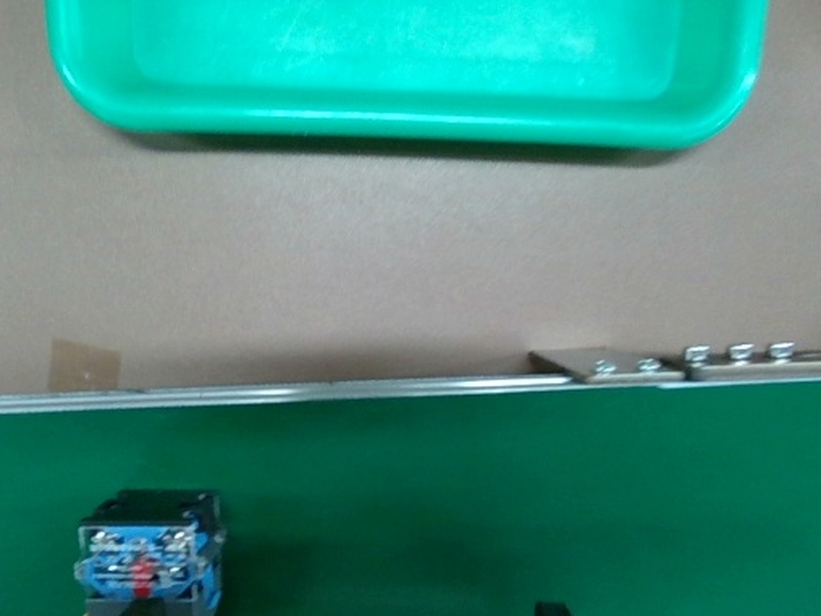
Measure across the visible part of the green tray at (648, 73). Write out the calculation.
True size: about 24.8 cm
Edge pixels: (62, 74), (755, 74)
Apparent size = 755 - 62 = 693 px
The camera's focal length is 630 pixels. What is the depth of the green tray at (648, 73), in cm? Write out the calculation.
Distance from the camera = focal length * true size / apparent size = 630 * 24.8 / 693 = 22.5 cm
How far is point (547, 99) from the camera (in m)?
0.241
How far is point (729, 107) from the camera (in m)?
0.225
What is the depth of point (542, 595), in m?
0.211
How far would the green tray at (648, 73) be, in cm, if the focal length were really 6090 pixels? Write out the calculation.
Distance from the camera = focal length * true size / apparent size = 6090 * 24.8 / 693 = 217.9 cm
